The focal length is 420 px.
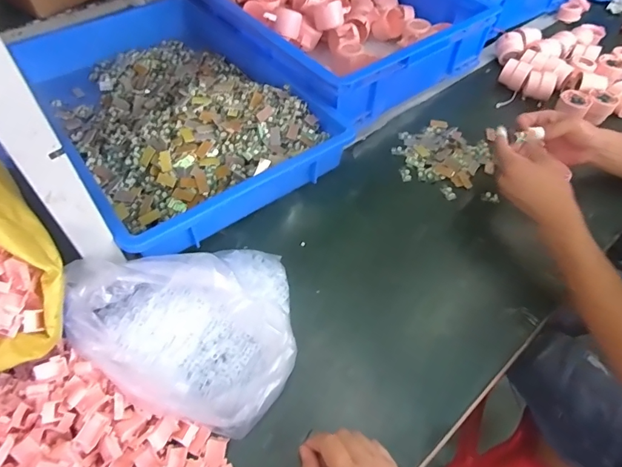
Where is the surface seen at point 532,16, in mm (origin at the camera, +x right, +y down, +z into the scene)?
(547, -537, 1022)

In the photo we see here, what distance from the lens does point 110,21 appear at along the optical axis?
87.4 centimetres

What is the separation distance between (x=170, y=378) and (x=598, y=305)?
0.524 m

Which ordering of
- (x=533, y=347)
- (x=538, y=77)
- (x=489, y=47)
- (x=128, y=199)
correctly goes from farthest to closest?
(x=489, y=47) → (x=538, y=77) → (x=533, y=347) → (x=128, y=199)

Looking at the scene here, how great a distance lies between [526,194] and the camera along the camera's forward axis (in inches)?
22.23

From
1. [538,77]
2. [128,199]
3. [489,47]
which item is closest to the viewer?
[128,199]

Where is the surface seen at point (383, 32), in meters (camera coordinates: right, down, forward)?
(0.155, -0.430, 0.885)

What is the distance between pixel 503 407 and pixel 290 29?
1.041 meters

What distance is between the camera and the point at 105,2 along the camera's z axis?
40.47 inches

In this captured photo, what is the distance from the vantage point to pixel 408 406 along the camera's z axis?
485mm

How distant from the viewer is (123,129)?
0.682 metres

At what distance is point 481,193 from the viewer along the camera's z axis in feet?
2.245

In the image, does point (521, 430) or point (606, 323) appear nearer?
point (606, 323)

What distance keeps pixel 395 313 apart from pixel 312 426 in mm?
180

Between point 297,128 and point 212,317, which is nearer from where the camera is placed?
point 212,317

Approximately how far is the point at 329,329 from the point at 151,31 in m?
0.770

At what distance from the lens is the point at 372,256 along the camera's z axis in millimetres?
618

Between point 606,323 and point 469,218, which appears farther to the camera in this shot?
point 469,218

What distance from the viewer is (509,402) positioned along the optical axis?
3.580 ft

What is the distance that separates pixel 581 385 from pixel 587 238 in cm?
27.0

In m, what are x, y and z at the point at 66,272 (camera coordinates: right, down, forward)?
(-0.280, 0.044, 0.483)

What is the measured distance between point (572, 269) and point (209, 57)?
0.741m

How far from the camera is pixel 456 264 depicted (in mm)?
605
